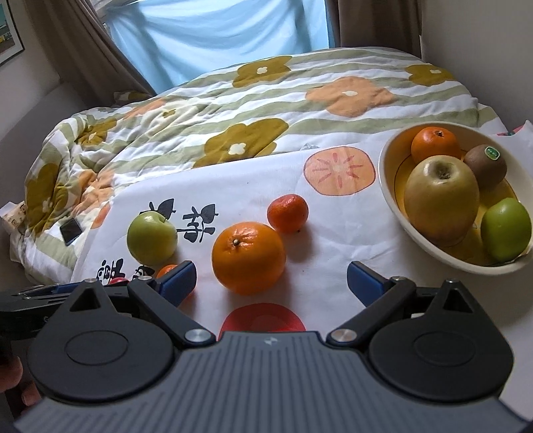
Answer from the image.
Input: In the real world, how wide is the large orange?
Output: Around 60 millimeters across.
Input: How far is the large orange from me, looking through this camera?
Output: About 181 millimeters.
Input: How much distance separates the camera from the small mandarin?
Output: Depth: 221 millimeters.
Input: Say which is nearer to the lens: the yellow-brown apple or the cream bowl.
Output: That's the yellow-brown apple.
